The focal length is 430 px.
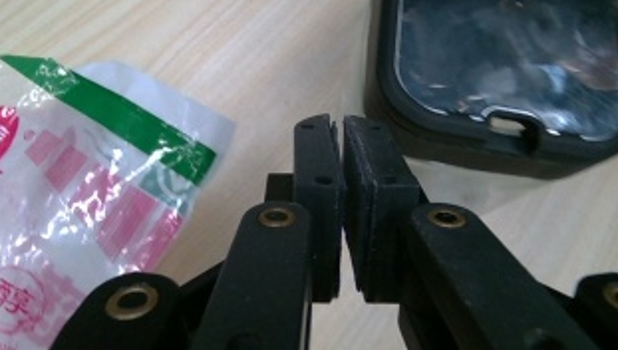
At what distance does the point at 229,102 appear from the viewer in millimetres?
200

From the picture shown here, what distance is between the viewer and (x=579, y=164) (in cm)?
11.4

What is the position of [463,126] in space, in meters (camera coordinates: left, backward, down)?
(-0.040, -0.111, -0.013)

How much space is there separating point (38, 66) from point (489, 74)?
0.479 ft

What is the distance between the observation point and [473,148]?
0.11m

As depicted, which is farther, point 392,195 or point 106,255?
point 106,255

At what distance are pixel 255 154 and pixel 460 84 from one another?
104 millimetres

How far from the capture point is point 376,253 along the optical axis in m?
0.08

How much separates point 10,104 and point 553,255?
0.737 feet

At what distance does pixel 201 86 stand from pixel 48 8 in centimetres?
8.7

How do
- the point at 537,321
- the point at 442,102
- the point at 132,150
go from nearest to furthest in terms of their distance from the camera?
the point at 537,321
the point at 442,102
the point at 132,150

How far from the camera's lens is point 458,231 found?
0.227ft

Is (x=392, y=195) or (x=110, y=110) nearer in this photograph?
(x=392, y=195)

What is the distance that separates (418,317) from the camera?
0.07 meters

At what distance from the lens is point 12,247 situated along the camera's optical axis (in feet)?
0.42

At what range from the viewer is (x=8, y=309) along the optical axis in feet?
0.42

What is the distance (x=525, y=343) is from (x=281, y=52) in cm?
18.6

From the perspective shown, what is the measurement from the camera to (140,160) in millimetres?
133

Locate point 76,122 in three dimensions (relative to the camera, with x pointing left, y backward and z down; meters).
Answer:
(0.076, -0.139, -0.017)

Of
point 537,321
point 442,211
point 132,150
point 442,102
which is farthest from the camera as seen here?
point 132,150

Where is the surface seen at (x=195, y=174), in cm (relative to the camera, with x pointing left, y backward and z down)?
(3.5, -13.4, 0.0)

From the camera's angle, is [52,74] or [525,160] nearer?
[525,160]

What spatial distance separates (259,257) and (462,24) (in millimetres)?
92
